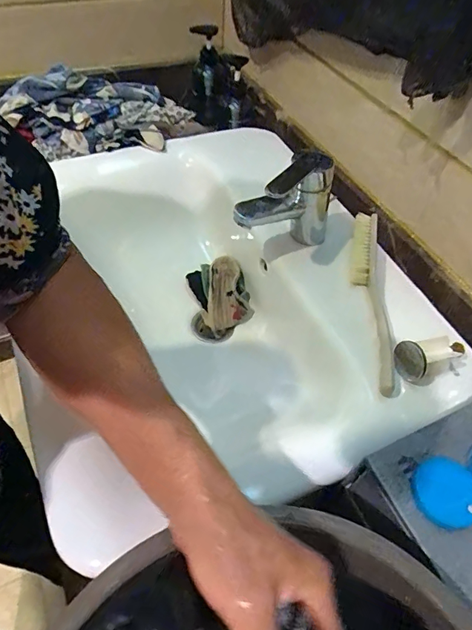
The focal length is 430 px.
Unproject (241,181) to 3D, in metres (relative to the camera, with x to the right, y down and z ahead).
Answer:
(0.008, -0.192, 0.617)

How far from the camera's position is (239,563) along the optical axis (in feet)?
0.648

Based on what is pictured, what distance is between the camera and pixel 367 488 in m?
0.346

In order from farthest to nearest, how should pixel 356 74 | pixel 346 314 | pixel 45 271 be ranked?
pixel 356 74 → pixel 346 314 → pixel 45 271

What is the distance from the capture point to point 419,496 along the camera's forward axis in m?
0.323

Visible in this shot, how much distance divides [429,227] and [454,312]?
13.8 centimetres

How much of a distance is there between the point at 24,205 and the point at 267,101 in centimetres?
61.6

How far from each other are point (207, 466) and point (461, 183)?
447mm

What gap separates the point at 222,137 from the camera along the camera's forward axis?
68.1 centimetres

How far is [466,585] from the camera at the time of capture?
28.7 centimetres

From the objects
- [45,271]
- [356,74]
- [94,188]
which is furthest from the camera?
[94,188]

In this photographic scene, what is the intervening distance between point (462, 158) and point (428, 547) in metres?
0.404

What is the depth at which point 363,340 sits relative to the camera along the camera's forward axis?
0.459 meters

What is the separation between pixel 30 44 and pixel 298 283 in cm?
80.1

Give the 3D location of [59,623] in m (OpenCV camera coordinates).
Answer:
(-0.097, 0.170, 0.236)

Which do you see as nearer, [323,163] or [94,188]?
[323,163]

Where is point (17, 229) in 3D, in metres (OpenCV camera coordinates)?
(-0.133, -0.052, 0.260)

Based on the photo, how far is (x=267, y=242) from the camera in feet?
1.778

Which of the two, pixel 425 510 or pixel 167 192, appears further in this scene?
pixel 167 192

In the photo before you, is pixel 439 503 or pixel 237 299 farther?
pixel 237 299

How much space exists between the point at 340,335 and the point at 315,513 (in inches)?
9.21

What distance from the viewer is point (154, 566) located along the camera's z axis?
0.255 metres

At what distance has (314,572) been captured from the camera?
0.211 metres
